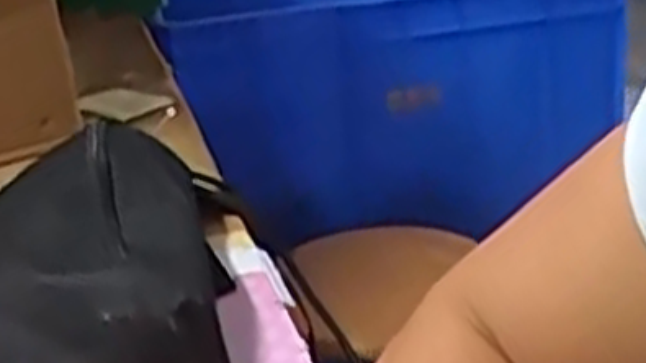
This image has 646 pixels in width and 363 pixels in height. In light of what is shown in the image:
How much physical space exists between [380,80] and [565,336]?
47.64 inches

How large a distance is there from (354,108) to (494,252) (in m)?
1.12

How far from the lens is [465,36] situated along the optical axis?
1.61 metres

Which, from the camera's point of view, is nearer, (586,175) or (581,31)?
(586,175)

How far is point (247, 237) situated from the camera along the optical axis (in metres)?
0.79

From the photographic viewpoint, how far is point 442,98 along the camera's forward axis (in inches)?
62.00

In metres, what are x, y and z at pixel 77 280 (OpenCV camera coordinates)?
(-0.124, 0.050, 0.625)

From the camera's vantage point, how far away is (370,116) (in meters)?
1.51

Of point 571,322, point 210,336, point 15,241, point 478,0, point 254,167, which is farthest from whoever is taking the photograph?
point 478,0

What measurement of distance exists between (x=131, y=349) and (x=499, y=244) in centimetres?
27.4

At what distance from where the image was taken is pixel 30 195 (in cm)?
70.5

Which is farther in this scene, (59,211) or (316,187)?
(316,187)

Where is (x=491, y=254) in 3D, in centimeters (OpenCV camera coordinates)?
(5.0, 2.2, 37.2)

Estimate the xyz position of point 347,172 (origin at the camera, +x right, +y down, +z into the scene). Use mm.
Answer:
(29, -11, 1486)

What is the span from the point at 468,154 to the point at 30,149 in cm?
76.8

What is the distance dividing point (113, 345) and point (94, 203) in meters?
0.10

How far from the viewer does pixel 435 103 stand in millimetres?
1570

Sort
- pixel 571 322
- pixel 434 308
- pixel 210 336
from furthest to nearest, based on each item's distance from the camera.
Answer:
1. pixel 210 336
2. pixel 434 308
3. pixel 571 322

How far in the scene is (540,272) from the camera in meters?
0.35

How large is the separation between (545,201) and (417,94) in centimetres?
118.9

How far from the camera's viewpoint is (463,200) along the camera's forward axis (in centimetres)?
161.7

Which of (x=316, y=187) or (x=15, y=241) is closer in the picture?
(x=15, y=241)

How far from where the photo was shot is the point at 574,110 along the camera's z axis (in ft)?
5.59
